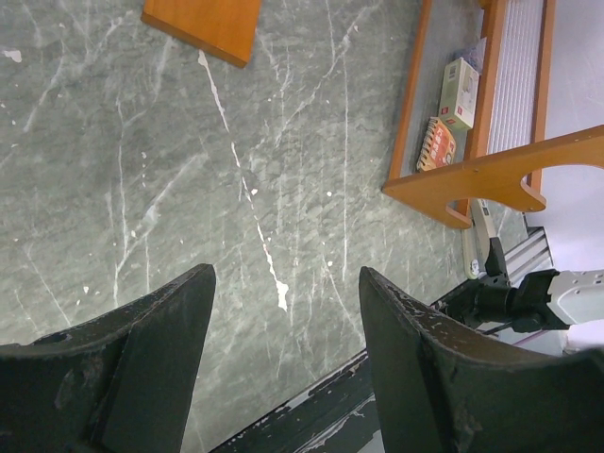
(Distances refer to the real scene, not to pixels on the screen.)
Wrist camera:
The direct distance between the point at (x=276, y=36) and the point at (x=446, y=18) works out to 0.389 m.
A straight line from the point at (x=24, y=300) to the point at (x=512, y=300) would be 0.639 m long.
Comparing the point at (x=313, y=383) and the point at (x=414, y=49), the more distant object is the point at (x=414, y=49).
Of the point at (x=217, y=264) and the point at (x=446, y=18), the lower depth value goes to the point at (x=217, y=264).
